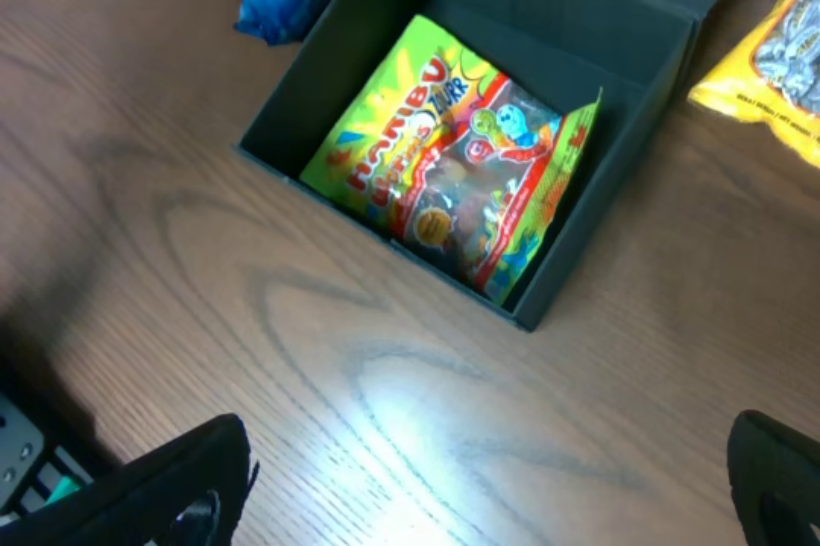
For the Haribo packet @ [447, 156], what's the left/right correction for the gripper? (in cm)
left: 2.4
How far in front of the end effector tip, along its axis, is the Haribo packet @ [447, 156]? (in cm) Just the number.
24.9
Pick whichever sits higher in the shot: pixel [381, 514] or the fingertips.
the fingertips
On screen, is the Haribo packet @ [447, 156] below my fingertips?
no
